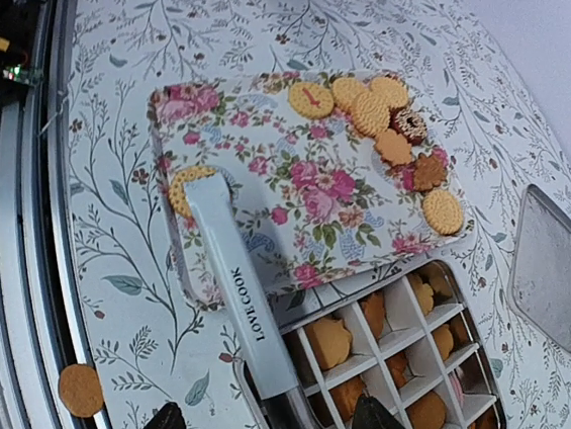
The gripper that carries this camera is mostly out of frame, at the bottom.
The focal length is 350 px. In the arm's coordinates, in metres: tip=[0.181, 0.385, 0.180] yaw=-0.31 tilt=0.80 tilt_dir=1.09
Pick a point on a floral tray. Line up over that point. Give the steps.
Floral tray: at (326, 215)
Spot straight below the gripper: (233, 382)
Gap right in the image: about 0.081 m
Gap up in the image: about 0.138 m
Image right, in the arm's axes = (cos(yaw), sin(yaw)) = (cos(-0.31), sin(-0.31)) = (0.952, -0.305)
Image up, in the arm's axes = (-sin(yaw), cos(yaw)) = (0.305, 0.952)
Move = gap right * image right + gap up * image up = 0.081 * (0.952, -0.305) + 0.138 * (0.305, 0.952) = (0.119, 0.107) m
New position = tip + move = (0.181, 0.385) + (0.119, 0.107) = (0.300, 0.492) m
Distance to move = sqrt(0.119^2 + 0.107^2) = 0.160 m
Lined up already (within 0.02 m)? 0.160 >= 0.02, so no
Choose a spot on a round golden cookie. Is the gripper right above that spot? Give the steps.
Round golden cookie: at (443, 209)
Spot straight below the gripper: (233, 382)
Gap right in the image: about 0.204 m
Gap up in the image: about 0.148 m
Image right, in the arm's axes = (cos(yaw), sin(yaw)) = (cos(-0.31), sin(-0.31)) = (0.952, -0.305)
Image up, in the arm's axes = (-sin(yaw), cos(yaw)) = (0.305, 0.952)
Move = gap right * image right + gap up * image up = 0.204 * (0.952, -0.305) + 0.148 * (0.305, 0.952) = (0.239, 0.079) m
New position = tip + move = (0.181, 0.385) + (0.239, 0.079) = (0.420, 0.464) m
Distance to move = sqrt(0.239^2 + 0.079^2) = 0.252 m
Lined up (within 0.02 m)? 0.252 >= 0.02, so no
